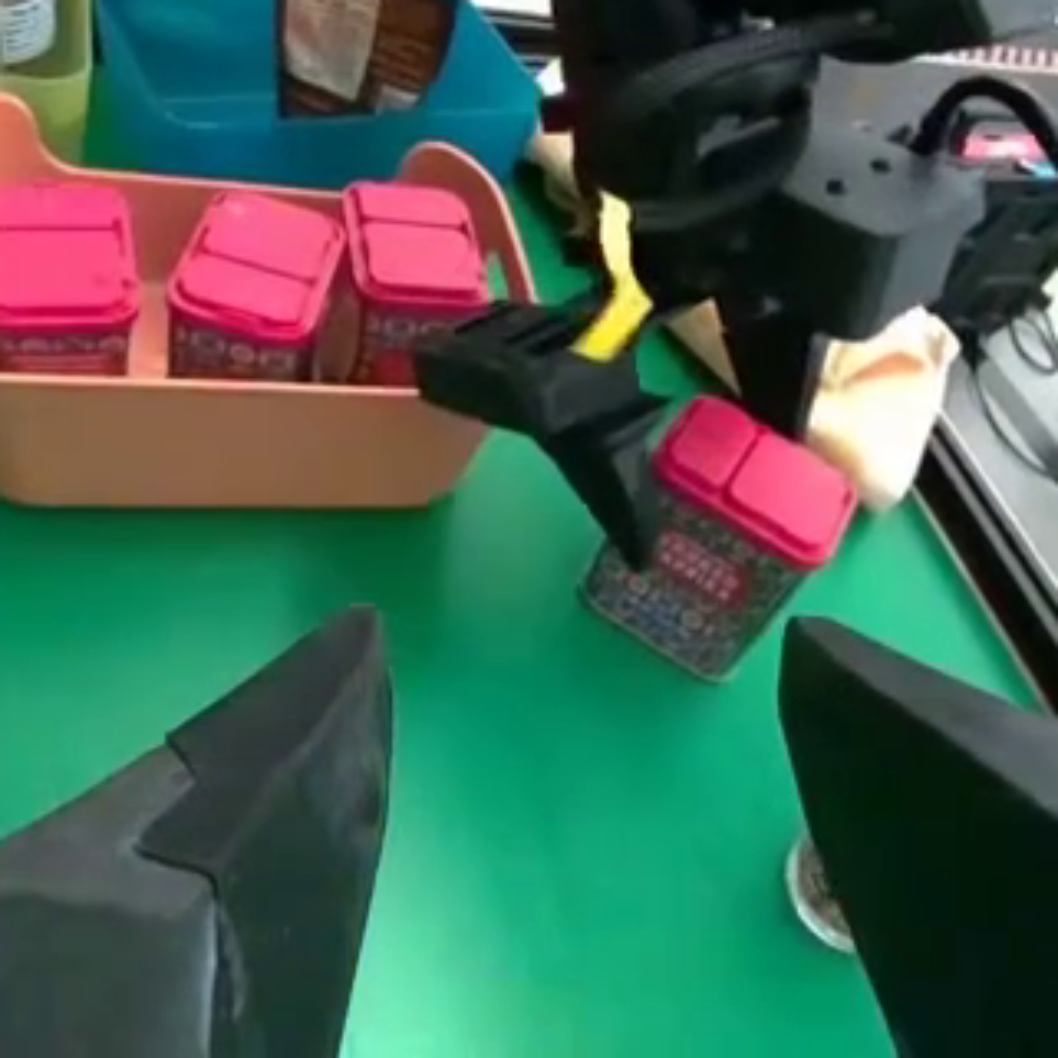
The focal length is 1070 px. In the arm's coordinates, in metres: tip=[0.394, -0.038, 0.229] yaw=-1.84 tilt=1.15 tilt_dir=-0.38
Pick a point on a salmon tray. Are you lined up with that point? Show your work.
Salmon tray: pixel (202, 416)
Spot straight below the gripper: below the picture
Gap right in the picture ≈ -0.069 m
Gap up in the picture ≈ 0.185 m
Picture right, in the arm's axes = (cos(yaw), sin(yaw)) = (cos(-1.84), sin(-1.84)) = (-0.266, -0.964)
Picture up, in the arm's axes = (-sin(yaw), cos(yaw)) = (0.964, -0.266)
Move = gap right × picture right + gap up × picture up = -0.069 × (-0.266, -0.964) + 0.185 × (0.964, -0.266) = (0.197, 0.017) m
New position = tip + move = (0.394, -0.038) + (0.197, 0.017) = (0.591, -0.021) m
Length of the move = √(0.197² + 0.017²) = 0.198 m
Lined up (within 0.02 m)? 0.198 ≥ 0.02, so no
